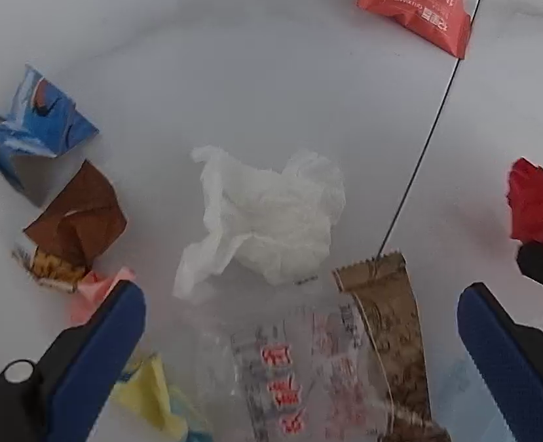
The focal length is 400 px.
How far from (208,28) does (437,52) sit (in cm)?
14.7

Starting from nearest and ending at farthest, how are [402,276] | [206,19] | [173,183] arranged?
[402,276] → [173,183] → [206,19]

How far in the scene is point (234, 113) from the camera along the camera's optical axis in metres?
0.211

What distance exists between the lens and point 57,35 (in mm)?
213

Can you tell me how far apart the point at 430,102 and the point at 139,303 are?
0.197 m

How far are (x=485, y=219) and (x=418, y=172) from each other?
5.0 cm

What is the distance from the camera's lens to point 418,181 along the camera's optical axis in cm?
21.1

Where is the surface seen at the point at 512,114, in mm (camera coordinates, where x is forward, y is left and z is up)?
(226, -159, 68)

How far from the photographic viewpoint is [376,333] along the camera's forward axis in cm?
15.0

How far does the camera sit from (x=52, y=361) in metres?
0.076

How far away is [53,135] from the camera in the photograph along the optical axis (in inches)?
6.91

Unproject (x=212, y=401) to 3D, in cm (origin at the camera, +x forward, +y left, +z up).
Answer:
(18.2, 2.9, -8.8)

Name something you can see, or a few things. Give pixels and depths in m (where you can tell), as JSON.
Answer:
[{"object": "white tissue", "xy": [269, 221], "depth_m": 0.185}, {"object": "blue folded carton", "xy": [33, 136], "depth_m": 0.174}, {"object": "clear printed wrapper", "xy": [302, 378]}, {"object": "brown foil", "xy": [79, 221], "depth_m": 0.174}, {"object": "brown snack wrapper", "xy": [393, 359], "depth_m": 0.146}, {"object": "orange-red packet", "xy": [413, 1], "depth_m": 0.212}]

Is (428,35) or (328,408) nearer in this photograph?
(328,408)

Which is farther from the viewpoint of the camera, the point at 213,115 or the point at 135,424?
the point at 213,115

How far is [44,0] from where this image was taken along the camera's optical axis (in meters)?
0.217

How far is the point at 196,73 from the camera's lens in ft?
0.701

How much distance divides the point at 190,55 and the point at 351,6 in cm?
10.9
